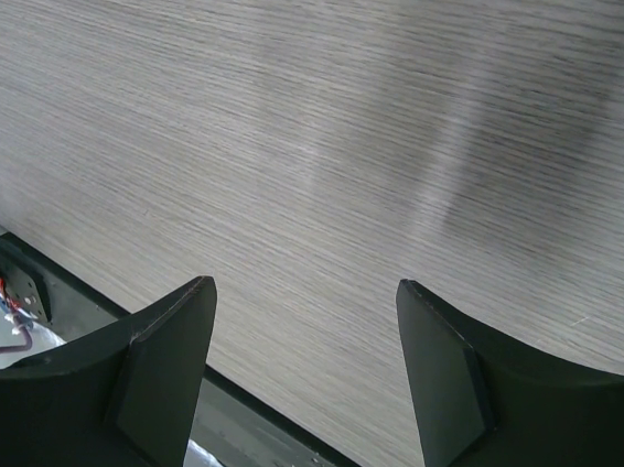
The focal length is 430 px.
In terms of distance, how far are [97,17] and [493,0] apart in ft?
0.619

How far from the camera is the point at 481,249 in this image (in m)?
0.163

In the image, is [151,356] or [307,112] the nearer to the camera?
[151,356]

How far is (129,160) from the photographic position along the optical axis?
0.256 meters

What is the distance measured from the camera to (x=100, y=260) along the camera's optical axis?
13.30 inches

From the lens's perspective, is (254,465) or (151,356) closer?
(151,356)

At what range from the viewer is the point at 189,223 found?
253 millimetres

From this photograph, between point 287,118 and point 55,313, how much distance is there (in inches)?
15.04

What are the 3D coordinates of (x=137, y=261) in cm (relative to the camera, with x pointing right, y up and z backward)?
(-12.5, -2.0, -30.8)

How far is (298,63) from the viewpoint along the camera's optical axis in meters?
0.168

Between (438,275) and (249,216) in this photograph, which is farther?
(249,216)

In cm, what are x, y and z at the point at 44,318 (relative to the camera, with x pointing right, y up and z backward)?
(-28.0, -9.0, -44.8)

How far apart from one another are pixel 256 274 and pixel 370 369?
0.081 meters

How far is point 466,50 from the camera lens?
134 mm

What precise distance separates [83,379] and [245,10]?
15.2 centimetres

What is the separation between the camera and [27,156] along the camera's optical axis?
324mm

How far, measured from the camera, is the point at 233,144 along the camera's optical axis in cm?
20.6

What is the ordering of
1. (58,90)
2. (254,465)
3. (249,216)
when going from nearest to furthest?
(249,216), (58,90), (254,465)

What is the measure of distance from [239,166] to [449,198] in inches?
4.00

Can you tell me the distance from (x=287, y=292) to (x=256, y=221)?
43mm

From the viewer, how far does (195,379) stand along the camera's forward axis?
0.126 meters

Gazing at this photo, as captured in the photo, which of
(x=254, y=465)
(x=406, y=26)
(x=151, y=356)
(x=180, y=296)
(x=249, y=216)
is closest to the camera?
(x=151, y=356)

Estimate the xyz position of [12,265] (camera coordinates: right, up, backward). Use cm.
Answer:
(-29.3, -3.2, -41.8)
